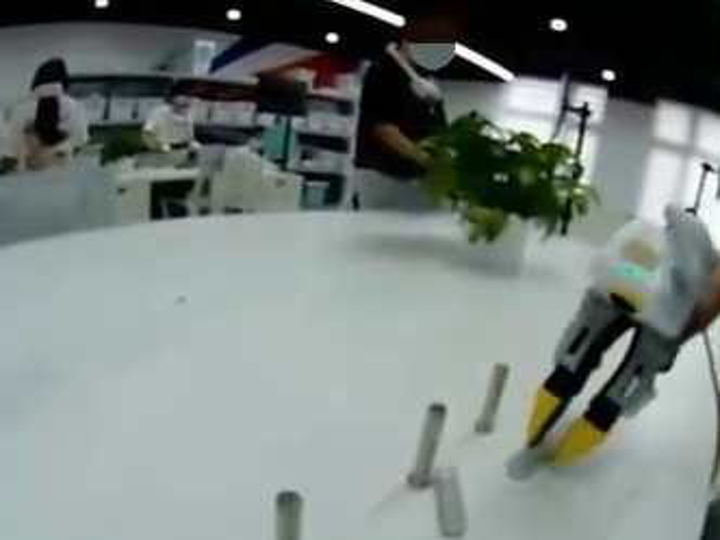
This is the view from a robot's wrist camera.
Depth to the surface at (458, 100), please. (in cm) Digits only. Answer: 530
What's the depth to the surface at (209, 53)? (in cm) Digits only. Answer: 452
Identify the one closer to the camera: the surface at (478, 465) or the surface at (356, 237). Answer: surface at (478, 465)
